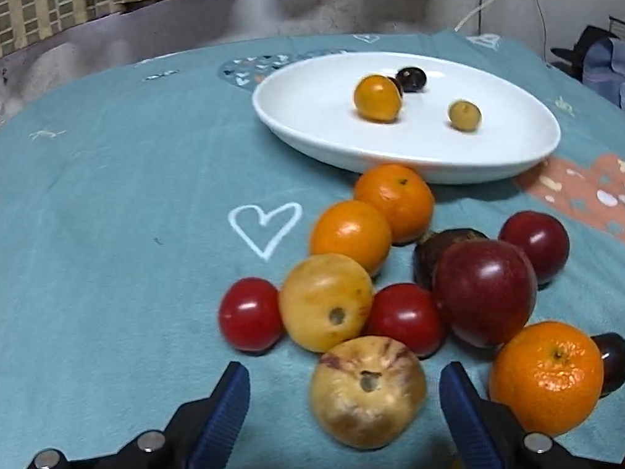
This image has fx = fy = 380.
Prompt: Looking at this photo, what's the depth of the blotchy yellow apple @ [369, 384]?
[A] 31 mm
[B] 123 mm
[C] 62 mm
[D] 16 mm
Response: B

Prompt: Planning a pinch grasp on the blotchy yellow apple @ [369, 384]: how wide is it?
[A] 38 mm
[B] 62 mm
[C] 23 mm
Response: A

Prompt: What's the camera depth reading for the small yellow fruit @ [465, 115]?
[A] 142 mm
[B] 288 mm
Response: B

